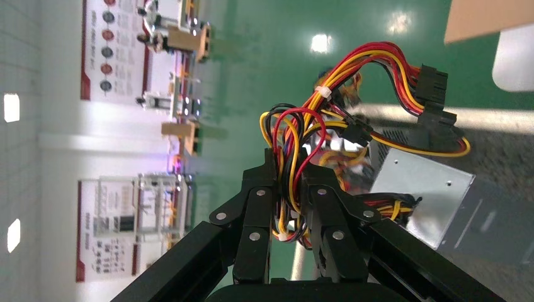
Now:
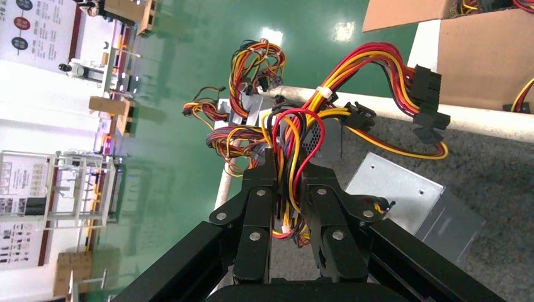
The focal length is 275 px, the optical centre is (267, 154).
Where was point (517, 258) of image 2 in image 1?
out of view
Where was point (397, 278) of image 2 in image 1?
on the gripper
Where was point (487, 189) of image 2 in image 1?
out of view
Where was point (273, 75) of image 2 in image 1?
[347, 95]
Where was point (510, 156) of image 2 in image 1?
out of view
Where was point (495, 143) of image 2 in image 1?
out of view
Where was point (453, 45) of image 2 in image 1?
out of view
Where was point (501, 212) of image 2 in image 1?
out of view
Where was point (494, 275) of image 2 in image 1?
out of view
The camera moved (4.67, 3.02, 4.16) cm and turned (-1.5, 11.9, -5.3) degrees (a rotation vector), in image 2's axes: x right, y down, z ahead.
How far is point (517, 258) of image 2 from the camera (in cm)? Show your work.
Same point in image 1: out of view, so can't triangulate
Depth by eye ≈ 31.4 cm
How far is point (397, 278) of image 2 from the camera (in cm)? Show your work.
Same point in image 1: it moves with the camera, so can't triangulate
Depth by eye ≈ 9.4 cm
